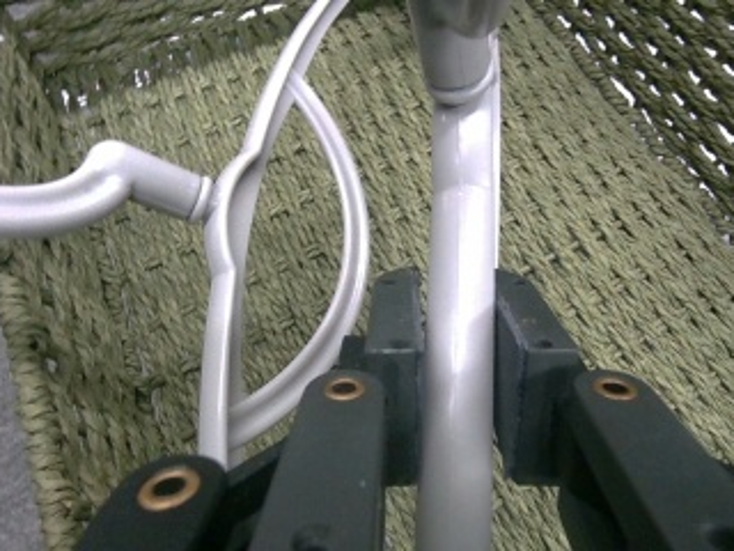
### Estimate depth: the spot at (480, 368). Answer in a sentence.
Measured from the camera, the spot at (480, 368) is 8.8 centimeters away.

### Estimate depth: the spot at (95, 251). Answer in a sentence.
Measured from the camera, the spot at (95, 251) is 21.1 centimeters away.

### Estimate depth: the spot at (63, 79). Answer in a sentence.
Measured from the camera, the spot at (63, 79) is 24.1 centimeters away.

